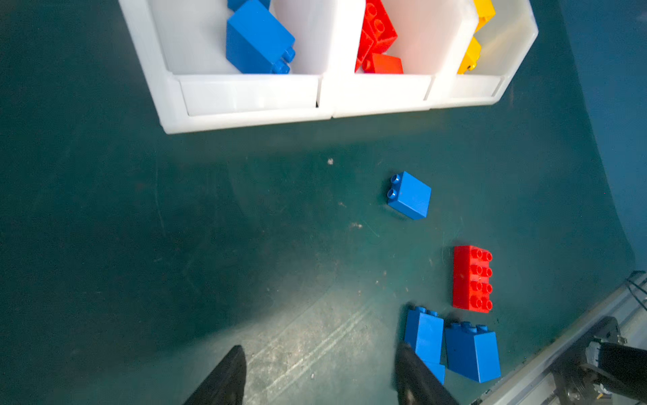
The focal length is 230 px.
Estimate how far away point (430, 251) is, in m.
0.244
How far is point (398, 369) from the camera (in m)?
0.087
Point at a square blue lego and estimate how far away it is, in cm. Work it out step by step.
Position in the image: (409, 193)
Endpoints: (391, 185), (428, 206)
Size in the image = sqrt((428 - 391)^2 + (206 - 185)^2) = 43 px
Physical size: about 4.3 cm
Distance = focal length * physical size / size in the image = 230 * 4.3 / 43 = 23.0 cm
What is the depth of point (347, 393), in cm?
18.9
